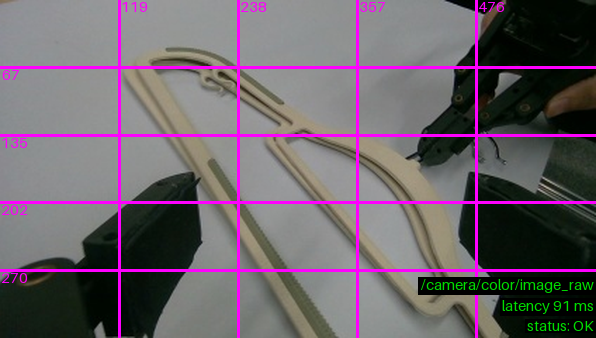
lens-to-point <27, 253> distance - 161 mm
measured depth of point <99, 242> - 61 mm
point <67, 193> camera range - 185 mm
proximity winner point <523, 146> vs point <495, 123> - point <495, 123>
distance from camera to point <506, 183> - 84 mm
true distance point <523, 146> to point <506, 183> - 223 mm
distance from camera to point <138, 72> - 259 mm
